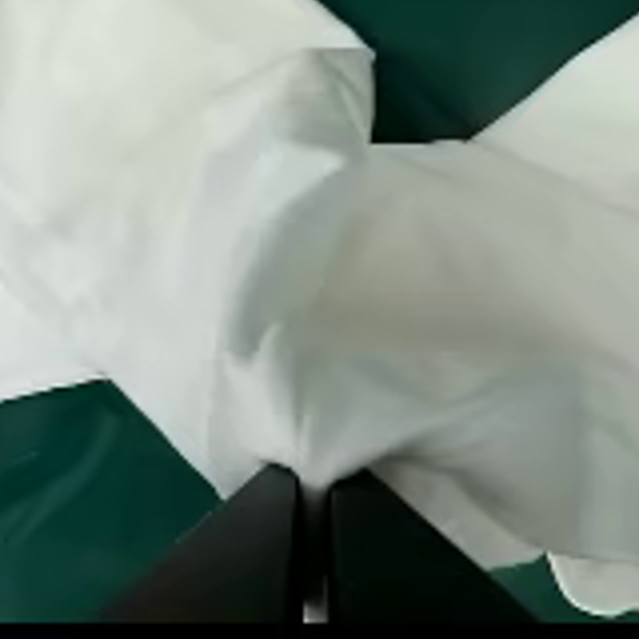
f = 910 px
Looking at the surface at (397, 109) and the surface at (325, 489), the camera sits closer to the surface at (325, 489).
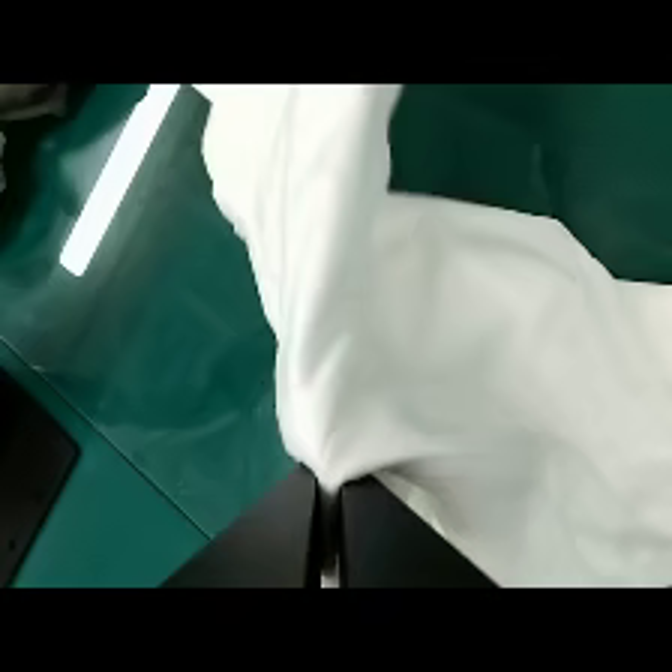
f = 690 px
Looking at the surface at (577, 205) and the surface at (133, 394), the camera sits closer to the surface at (577, 205).
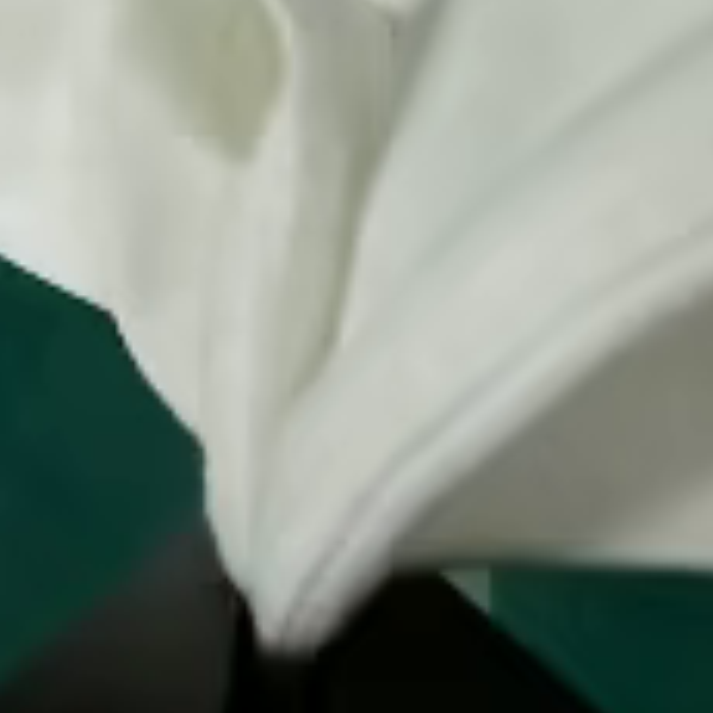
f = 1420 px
Looking at the surface at (480, 697) and the surface at (709, 697), the camera sits closer to the surface at (480, 697).
